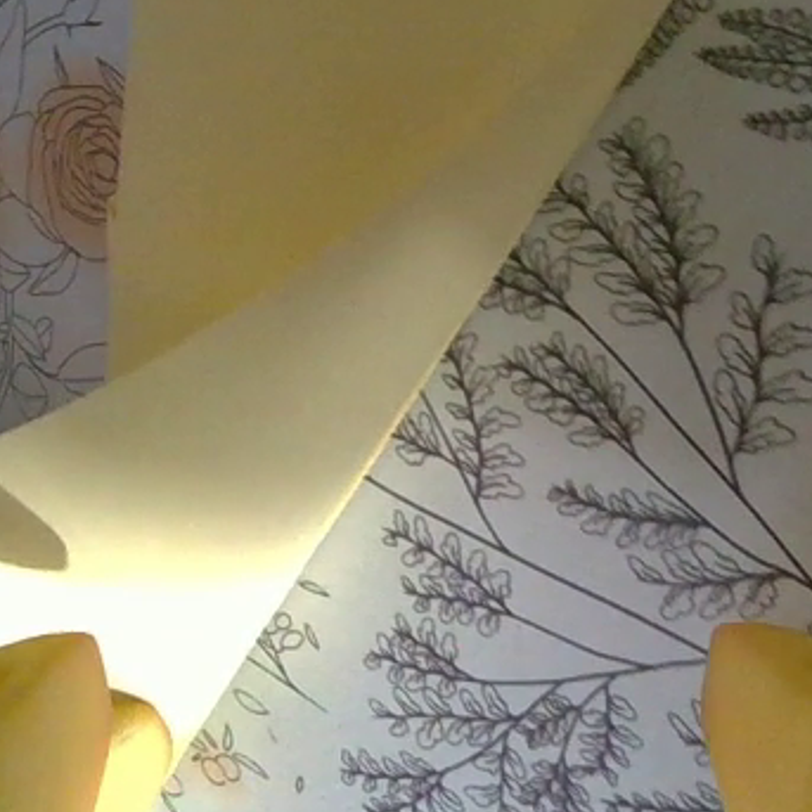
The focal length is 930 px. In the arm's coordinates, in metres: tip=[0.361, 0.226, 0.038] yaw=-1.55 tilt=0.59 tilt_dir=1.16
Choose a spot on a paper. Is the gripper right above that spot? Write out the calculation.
Paper: pixel (358, 107)
Spot straight below the gripper: (510, 571)
Gap right in the image ≈ -0.018 m
Gap up in the image ≈ 0.056 m
Image right, in the arm's axes = (cos(yaw), sin(yaw)) = (cos(-1.55), sin(-1.55)) = (0.021, -1.000)
Image up, in the arm's axes = (-sin(yaw), cos(yaw)) = (1.000, 0.021)
Move = gap right × image right + gap up × image up = -0.018 × (0.021, -1.000) + 0.056 × (1.000, 0.021) = (0.056, 0.019) m
New position = tip + move = (0.361, 0.226) + (0.056, 0.019) = (0.417, 0.245) m
Distance to move = √(0.056² + 0.019²) = 0.059 m
Lined up (within 0.02 m)? 0.059 ≥ 0.02, so no
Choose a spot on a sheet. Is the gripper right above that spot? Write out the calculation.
Sheet: pixel (796, 368)
Spot straight below the gripper: (510, 571)
Gap right in the image ≈ 0.032 m
Gap up in the image ≈ 0.029 m
Image right, in the arm's axes = (cos(yaw), sin(yaw)) = (cos(-1.55), sin(-1.55)) = (0.021, -1.000)
Image up, in the arm's axes = (-sin(yaw), cos(yaw)) = (1.000, 0.021)
Move = gap right × image right + gap up × image up = 0.032 × (0.021, -1.000) + 0.029 × (1.000, 0.021) = (0.030, -0.031) m
New position = tip + move = (0.361, 0.226) + (0.030, -0.031) = (0.391, 0.195) m
Distance to move = √(0.030² + (-0.031)²) = 0.043 m
Lined up (within 0.02 m)? 0.043 ≥ 0.02, so no
